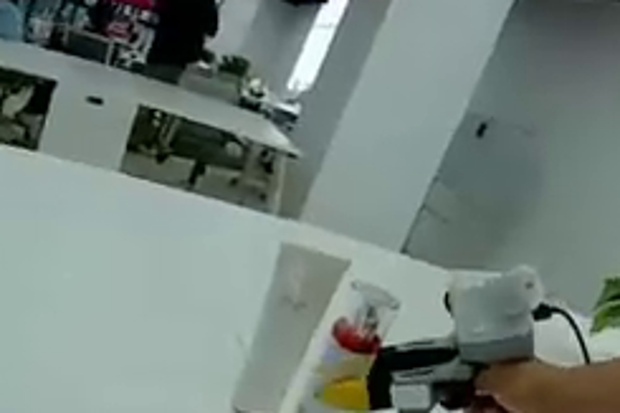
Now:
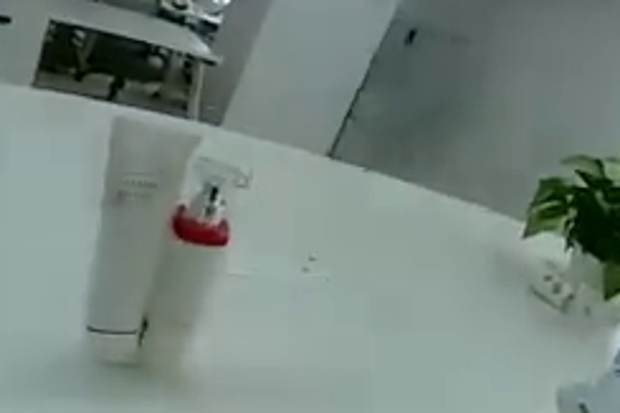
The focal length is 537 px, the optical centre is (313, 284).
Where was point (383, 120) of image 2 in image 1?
[455, 214]
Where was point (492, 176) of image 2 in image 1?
[558, 269]
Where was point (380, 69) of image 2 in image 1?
[451, 162]
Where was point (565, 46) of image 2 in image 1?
out of view
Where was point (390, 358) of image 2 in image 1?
out of view
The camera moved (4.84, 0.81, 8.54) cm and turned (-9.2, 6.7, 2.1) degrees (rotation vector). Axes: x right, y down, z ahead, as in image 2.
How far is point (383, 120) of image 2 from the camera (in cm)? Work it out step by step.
Match in image 1: (455, 214)
Lens distortion: too large to triangulate
Depth ≈ 350.3 cm
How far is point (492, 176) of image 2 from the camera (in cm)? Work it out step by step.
Match in image 1: (558, 269)
Lens distortion: too large to triangulate
Depth ≈ 283.1 cm
